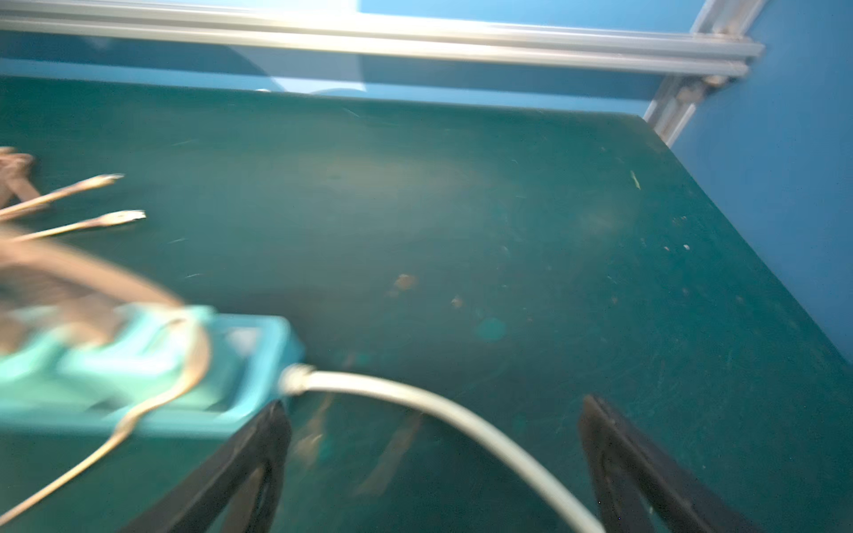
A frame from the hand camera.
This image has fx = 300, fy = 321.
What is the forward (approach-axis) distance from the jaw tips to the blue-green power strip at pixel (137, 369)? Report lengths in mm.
Something like 21 millimetres.
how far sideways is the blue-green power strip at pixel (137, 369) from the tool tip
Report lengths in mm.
Looks like 113 millimetres left.
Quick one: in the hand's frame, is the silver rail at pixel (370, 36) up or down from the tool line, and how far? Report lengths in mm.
Go 141 millimetres up.
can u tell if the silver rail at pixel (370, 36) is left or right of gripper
Left, judging by the image.
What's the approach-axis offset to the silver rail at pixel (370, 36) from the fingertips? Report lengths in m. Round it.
0.36 metres ahead.
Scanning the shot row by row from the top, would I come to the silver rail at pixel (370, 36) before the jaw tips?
Yes.
